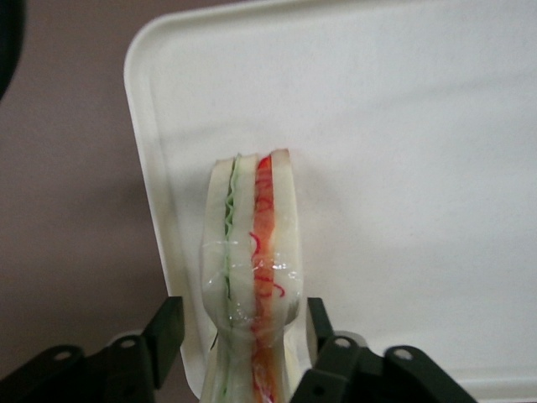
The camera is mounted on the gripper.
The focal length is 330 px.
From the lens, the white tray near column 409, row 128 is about 19.4 centimeters away.
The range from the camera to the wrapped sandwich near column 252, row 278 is 14.3 centimeters.
